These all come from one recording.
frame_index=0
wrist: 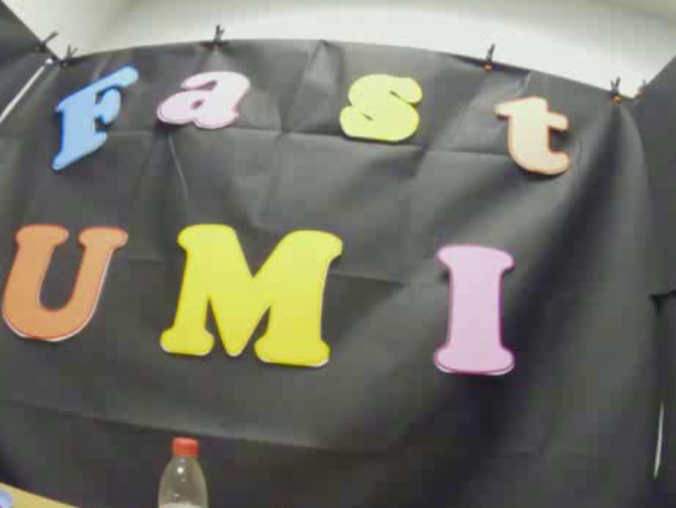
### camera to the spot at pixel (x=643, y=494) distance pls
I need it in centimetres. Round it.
71 cm

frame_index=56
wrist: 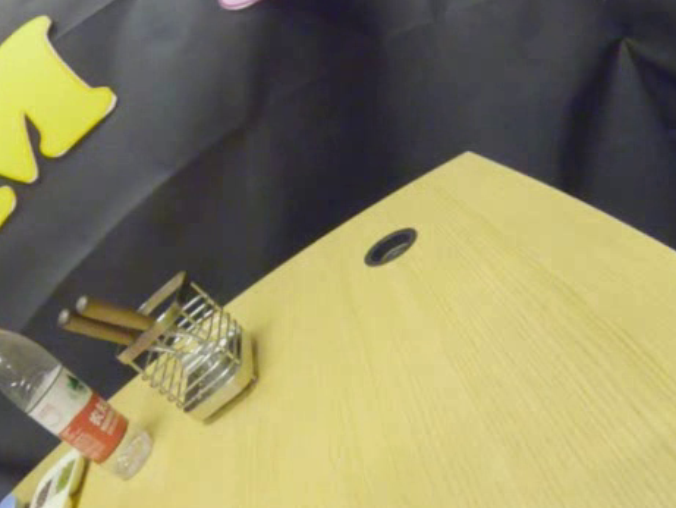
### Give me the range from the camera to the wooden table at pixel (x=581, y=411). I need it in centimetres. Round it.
17 cm

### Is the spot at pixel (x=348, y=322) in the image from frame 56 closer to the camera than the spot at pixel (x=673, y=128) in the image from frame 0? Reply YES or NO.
YES

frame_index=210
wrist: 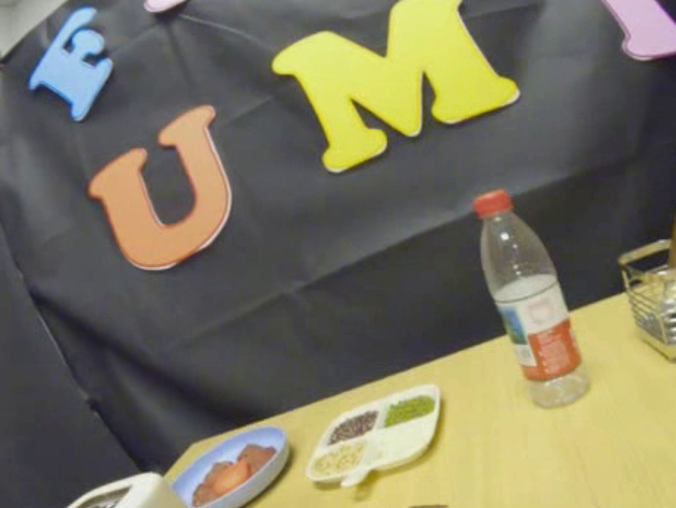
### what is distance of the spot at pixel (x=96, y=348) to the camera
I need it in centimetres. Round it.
93 cm

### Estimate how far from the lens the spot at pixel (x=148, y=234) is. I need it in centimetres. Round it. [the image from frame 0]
105 cm

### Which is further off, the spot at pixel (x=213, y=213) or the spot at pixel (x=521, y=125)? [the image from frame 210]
the spot at pixel (x=213, y=213)

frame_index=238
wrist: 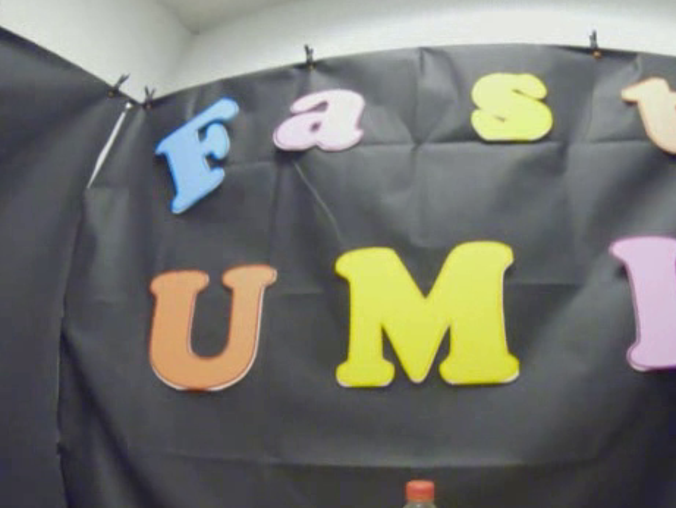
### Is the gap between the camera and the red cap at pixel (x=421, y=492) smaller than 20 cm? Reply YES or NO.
NO

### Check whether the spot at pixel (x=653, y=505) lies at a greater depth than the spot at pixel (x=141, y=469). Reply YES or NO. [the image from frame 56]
NO

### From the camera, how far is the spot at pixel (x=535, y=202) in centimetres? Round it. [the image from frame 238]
96 cm

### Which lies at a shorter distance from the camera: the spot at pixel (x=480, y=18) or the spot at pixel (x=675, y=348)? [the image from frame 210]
the spot at pixel (x=675, y=348)

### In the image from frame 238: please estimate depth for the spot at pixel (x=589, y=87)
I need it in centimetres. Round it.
105 cm

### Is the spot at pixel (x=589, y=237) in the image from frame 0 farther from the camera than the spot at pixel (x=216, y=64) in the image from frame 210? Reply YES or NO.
YES

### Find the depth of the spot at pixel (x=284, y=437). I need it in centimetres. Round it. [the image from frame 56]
29 cm

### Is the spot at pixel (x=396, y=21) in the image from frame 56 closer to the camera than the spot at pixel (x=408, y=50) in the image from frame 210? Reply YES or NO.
YES

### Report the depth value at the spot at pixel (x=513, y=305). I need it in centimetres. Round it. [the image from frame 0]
96 cm

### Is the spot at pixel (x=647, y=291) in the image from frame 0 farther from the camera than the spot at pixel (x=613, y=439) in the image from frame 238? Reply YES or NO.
YES

